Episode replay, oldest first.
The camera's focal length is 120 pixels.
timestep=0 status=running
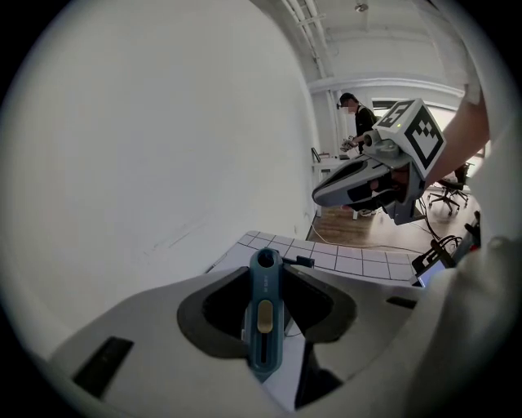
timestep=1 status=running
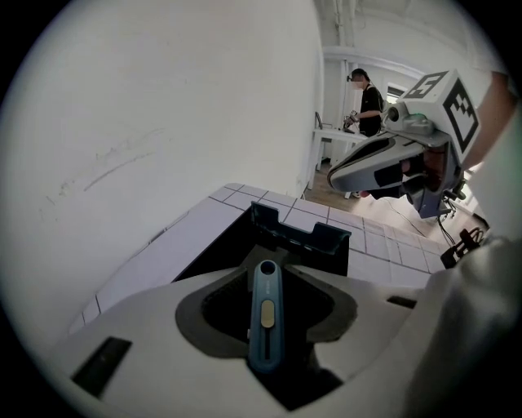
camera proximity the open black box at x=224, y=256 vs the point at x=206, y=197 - the open black box at x=224, y=256
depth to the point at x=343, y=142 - 1731 millimetres
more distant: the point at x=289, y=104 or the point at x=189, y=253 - the point at x=289, y=104
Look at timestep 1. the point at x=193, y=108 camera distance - 169 millimetres
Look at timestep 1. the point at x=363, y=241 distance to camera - 158 millimetres
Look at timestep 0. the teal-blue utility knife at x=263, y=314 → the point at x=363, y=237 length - 1554 millimetres
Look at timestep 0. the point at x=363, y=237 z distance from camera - 1126 millimetres
